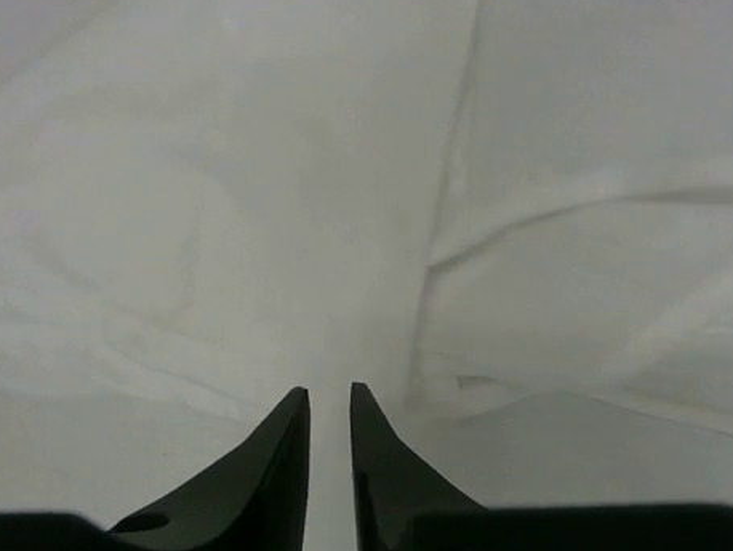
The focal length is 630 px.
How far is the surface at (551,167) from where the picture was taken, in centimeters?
The depth is 18.7 cm.
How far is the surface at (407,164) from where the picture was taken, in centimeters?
The depth is 20.7 cm.
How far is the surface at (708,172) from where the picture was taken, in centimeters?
The depth is 17.0 cm.
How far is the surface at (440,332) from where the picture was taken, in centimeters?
The depth is 20.2 cm.
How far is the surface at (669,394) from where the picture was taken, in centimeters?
The depth is 17.3 cm.
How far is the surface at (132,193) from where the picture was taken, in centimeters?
The depth is 25.9 cm.
